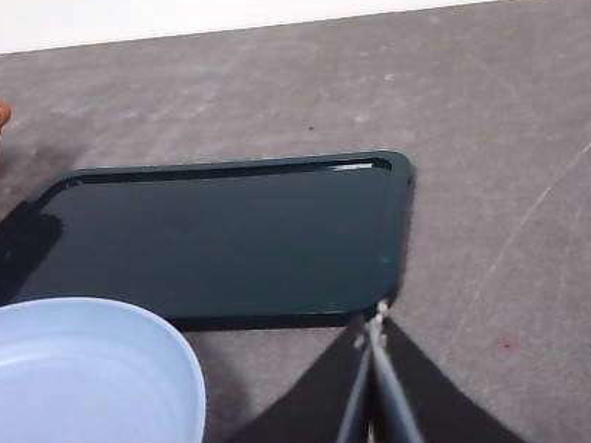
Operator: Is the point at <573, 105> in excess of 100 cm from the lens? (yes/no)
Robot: no
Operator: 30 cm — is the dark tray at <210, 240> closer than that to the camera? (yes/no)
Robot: no
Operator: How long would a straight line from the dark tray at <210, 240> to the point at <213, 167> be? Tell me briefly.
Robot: Straight line: 8.9 cm.
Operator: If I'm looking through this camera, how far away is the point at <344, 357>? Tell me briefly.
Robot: The depth is 10.8 cm.
